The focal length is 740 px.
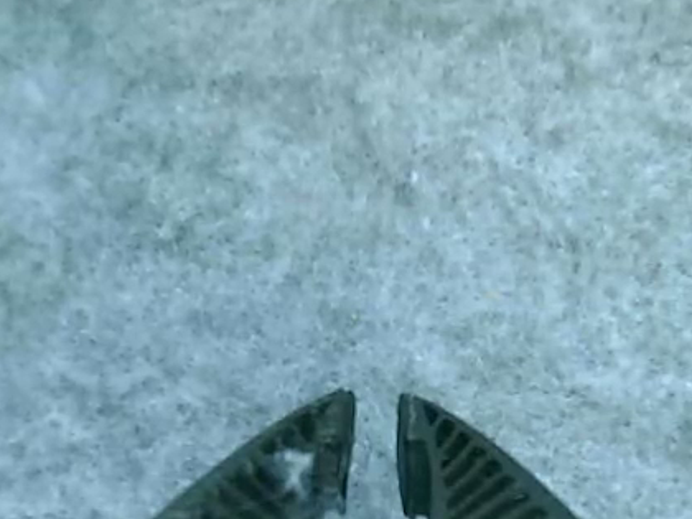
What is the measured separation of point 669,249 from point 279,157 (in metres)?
0.079

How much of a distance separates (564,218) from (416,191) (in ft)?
0.097

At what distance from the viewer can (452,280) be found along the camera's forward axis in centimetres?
14.2

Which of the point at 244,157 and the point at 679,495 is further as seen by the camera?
the point at 244,157

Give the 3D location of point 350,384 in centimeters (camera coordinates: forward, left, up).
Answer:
(14.0, -0.1, -2.4)

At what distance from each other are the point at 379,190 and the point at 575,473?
6.6 centimetres

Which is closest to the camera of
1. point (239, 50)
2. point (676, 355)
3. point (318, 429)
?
point (318, 429)

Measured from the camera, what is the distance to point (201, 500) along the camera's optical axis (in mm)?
98

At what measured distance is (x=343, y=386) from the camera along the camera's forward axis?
140mm

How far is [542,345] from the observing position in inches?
5.43

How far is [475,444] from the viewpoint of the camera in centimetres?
10.5

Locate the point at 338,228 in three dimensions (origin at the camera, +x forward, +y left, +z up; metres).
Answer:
(0.146, 0.001, 0.006)

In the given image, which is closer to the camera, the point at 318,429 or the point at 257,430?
the point at 318,429

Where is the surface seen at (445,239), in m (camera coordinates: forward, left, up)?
(0.144, -0.019, 0.004)

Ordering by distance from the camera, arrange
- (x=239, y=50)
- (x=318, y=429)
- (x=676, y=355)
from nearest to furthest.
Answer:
(x=318, y=429) → (x=676, y=355) → (x=239, y=50)

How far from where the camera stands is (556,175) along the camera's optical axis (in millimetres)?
144

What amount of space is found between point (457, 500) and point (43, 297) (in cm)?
9.4

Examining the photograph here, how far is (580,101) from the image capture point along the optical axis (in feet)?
0.480

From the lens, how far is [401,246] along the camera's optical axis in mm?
144

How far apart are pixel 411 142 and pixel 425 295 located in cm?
3.1

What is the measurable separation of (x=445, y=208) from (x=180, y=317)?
0.181 ft

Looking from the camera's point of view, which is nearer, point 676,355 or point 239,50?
point 676,355

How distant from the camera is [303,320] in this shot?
14.3cm
